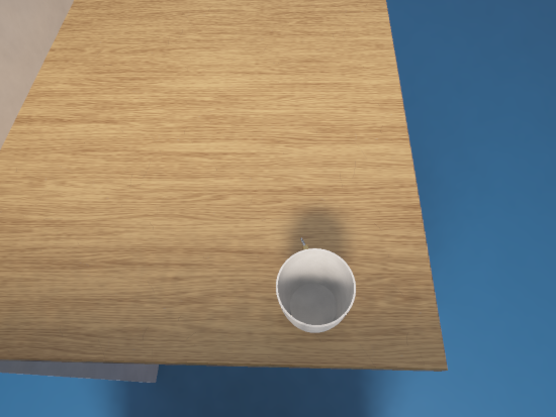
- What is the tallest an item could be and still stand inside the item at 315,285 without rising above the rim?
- 10.0 centimetres
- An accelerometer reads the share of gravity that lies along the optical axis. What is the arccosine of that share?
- 28 degrees
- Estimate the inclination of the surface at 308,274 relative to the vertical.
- 9 degrees
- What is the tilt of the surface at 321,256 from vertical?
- 2 degrees
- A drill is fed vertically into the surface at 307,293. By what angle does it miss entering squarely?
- 0 degrees
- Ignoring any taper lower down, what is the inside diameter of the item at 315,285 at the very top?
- 8.2 centimetres
